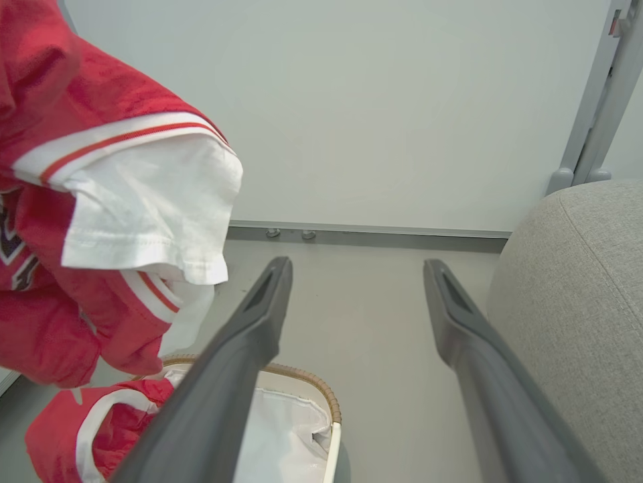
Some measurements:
Prompt: 0.08 metres: is the spot at pixel (37, 178) farther than that from the camera? Yes or no?
Response: yes

Prompt: Nearer to camera: the spot at pixel (592, 292), or the spot at pixel (526, 133)?
Response: the spot at pixel (592, 292)

Prompt: What's the distance from my viewpoint to the spot at pixel (358, 324), in metres?
Response: 0.66 metres

